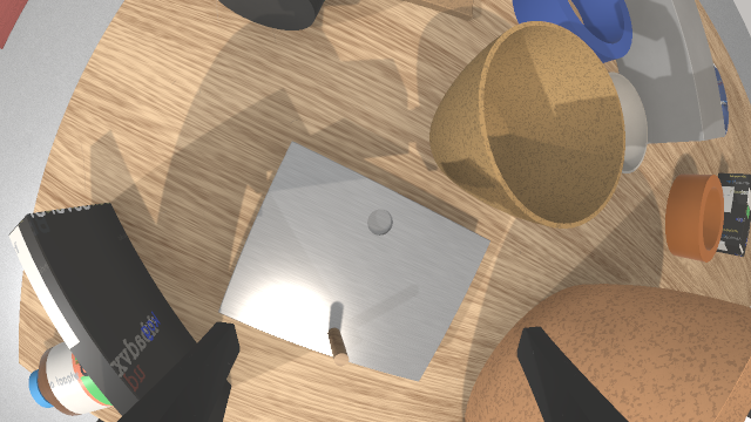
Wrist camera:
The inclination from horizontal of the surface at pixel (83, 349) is 0 degrees.
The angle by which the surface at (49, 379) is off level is 27 degrees.
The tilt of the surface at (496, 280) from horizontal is 0 degrees.
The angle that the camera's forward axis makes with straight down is 14 degrees.
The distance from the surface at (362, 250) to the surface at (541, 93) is 15 cm.
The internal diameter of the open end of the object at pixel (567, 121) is 9 cm.
